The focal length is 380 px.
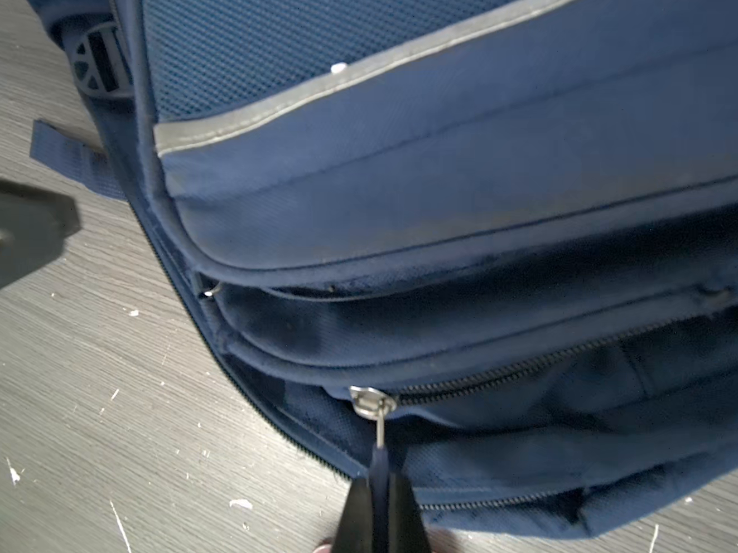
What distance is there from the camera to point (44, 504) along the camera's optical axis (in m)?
0.299

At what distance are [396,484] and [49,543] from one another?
363 millimetres

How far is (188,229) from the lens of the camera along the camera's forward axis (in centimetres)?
10.0

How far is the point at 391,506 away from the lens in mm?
81

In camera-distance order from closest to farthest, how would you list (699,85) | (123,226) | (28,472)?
1. (699,85)
2. (123,226)
3. (28,472)

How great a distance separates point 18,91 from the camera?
278 millimetres

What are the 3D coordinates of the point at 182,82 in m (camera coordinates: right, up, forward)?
(-0.047, 0.046, 0.097)

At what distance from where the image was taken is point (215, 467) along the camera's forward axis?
9.67 inches

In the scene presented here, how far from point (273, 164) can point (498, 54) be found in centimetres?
5.7

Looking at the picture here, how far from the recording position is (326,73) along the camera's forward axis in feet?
0.292

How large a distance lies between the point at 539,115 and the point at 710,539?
0.203 metres

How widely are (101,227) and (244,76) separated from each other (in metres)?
0.226

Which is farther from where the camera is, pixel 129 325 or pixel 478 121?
pixel 129 325

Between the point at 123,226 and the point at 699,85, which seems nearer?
the point at 699,85

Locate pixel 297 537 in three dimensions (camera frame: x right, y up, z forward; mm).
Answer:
(-43, -150, 230)

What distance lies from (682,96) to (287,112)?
85mm

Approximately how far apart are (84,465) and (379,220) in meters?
0.319

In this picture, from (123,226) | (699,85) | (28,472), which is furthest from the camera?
(28,472)

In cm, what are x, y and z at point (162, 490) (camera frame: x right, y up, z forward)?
(-14.0, -13.7, 26.1)

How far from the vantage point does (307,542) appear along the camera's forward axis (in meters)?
0.228

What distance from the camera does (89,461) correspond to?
281mm

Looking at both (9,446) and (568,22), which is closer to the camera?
(568,22)

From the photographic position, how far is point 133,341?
26.0cm
